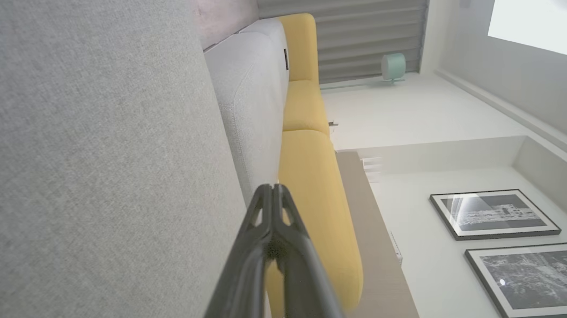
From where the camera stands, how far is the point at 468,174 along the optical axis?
6.957 feet

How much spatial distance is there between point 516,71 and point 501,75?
17.9 cm

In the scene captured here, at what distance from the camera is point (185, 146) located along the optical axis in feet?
0.86

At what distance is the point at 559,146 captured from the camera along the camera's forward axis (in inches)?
72.86

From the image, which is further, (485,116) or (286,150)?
(485,116)

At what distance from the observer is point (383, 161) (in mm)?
2185

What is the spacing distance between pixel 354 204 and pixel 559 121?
1780mm

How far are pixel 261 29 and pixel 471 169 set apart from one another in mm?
1970

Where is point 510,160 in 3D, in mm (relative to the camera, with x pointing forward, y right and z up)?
(2125, 1813, -11)

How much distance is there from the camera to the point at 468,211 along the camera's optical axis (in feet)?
5.79

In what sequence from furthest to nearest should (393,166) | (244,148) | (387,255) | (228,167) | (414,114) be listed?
1. (414,114)
2. (393,166)
3. (387,255)
4. (244,148)
5. (228,167)

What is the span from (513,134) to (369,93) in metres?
1.53

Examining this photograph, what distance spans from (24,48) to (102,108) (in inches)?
1.98

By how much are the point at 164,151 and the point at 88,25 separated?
10.5 cm

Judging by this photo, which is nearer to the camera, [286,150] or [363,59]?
[286,150]

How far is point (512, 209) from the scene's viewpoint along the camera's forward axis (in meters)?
1.73

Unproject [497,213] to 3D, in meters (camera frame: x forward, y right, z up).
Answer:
(1.721, 1.396, -0.356)

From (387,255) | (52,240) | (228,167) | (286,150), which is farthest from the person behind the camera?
(286,150)

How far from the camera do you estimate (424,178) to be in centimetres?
214.8

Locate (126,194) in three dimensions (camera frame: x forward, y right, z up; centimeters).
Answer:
(17.5, -10.9, -2.5)

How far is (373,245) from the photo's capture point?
1.30 metres

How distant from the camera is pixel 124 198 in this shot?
0.17 m
